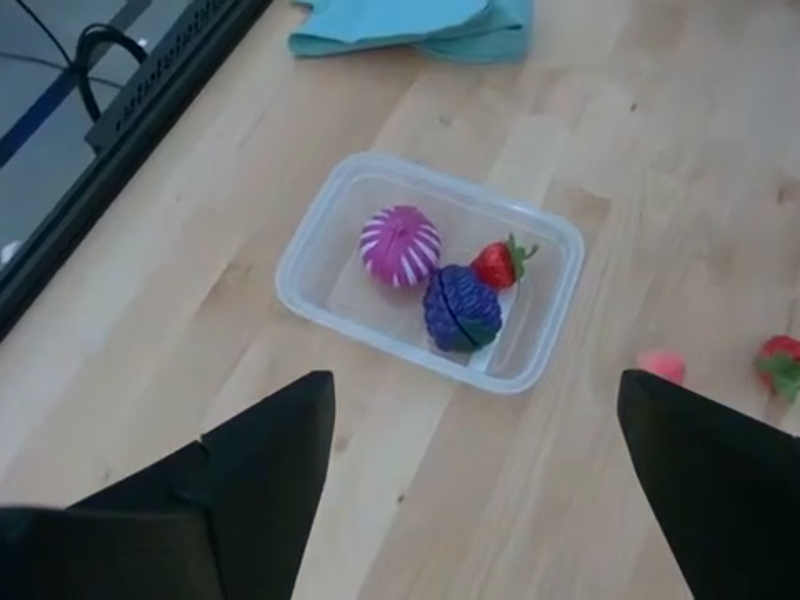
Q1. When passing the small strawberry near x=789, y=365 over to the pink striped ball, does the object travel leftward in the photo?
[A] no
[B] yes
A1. [B]

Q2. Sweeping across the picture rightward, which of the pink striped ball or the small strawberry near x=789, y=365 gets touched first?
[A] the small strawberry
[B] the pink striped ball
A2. [B]

